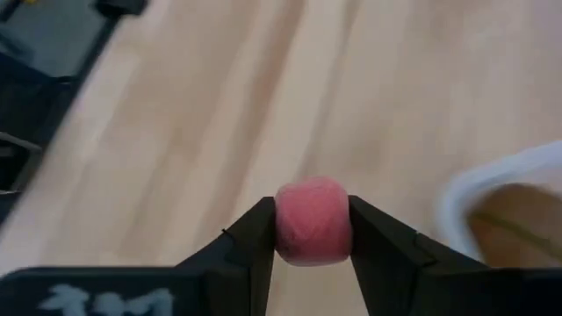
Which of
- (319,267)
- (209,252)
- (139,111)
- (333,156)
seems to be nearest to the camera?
(209,252)

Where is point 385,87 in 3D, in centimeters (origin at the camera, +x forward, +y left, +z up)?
(23.3, -8.5, 6.0)

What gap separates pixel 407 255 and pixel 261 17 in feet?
0.88

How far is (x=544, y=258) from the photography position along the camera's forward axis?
0.14m

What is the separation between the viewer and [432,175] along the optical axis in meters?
0.21

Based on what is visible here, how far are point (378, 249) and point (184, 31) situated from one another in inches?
11.00

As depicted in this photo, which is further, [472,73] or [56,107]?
[56,107]

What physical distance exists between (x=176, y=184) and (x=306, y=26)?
182 mm

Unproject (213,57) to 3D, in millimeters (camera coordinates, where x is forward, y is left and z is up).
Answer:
(263, 63, 95)

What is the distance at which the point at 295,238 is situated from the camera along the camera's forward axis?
0.09 meters

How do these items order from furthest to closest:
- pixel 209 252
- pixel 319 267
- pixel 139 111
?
pixel 139 111, pixel 319 267, pixel 209 252

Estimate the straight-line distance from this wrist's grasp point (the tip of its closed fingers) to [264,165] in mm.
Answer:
118

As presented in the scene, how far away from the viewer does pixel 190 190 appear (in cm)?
22.5

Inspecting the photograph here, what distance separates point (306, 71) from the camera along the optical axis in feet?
0.81

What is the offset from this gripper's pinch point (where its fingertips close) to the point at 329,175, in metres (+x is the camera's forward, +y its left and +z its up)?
(0.106, -0.026, 0.007)

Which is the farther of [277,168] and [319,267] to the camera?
[277,168]

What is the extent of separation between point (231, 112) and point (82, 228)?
0.496ft

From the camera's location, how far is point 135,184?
9.11 inches

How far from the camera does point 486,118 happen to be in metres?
0.21

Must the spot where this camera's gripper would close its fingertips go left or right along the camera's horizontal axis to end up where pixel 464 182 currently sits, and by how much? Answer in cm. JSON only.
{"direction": "right", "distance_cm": 8.9}

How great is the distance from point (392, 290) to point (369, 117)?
0.582 ft

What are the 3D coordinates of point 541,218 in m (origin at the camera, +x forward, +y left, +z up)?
(0.145, -0.134, -0.030)

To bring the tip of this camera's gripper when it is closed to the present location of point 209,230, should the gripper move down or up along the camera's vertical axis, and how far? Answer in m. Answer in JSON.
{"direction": "down", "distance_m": 0.034}

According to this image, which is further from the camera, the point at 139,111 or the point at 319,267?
the point at 139,111

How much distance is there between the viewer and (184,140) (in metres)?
0.24

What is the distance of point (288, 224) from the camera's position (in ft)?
0.29

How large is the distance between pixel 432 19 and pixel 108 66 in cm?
30.4
